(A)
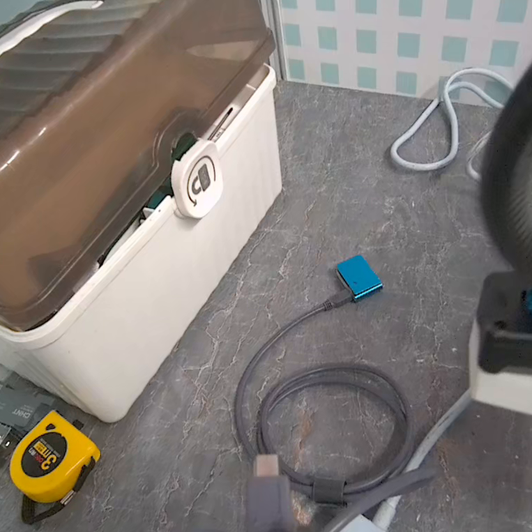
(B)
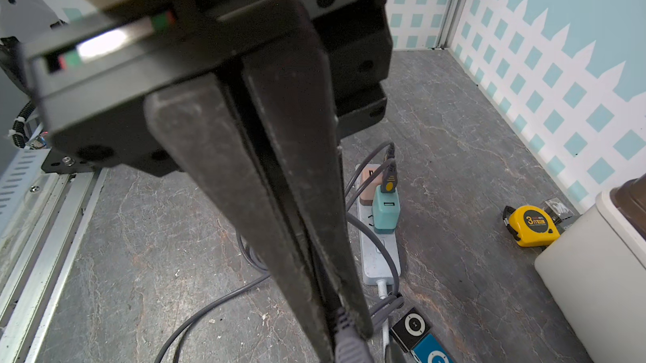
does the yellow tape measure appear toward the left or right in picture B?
Right.
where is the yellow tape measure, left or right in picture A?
Left.
